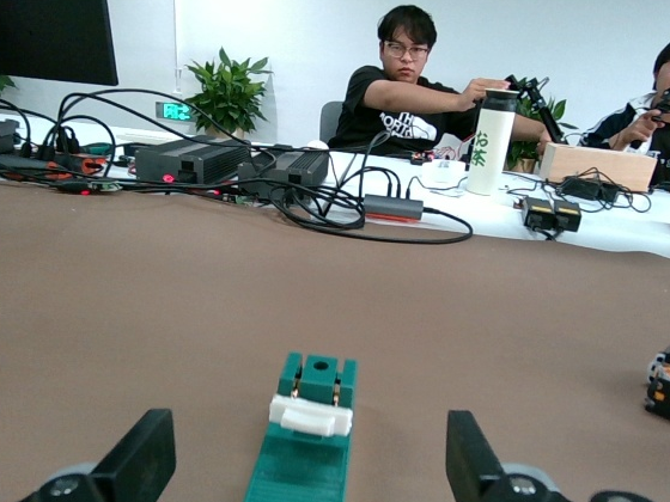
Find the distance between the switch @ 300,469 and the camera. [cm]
21.1 centimetres
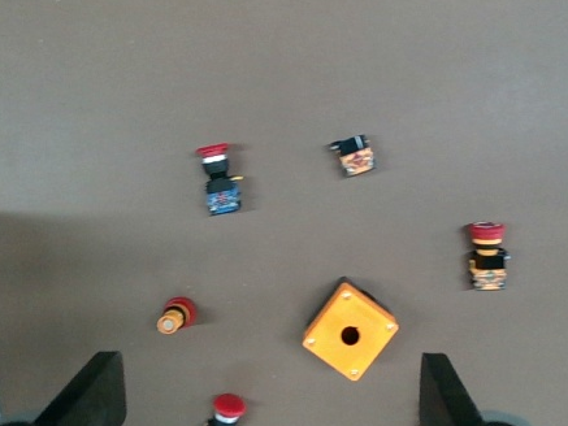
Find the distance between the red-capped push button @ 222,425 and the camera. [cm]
60.7 centimetres
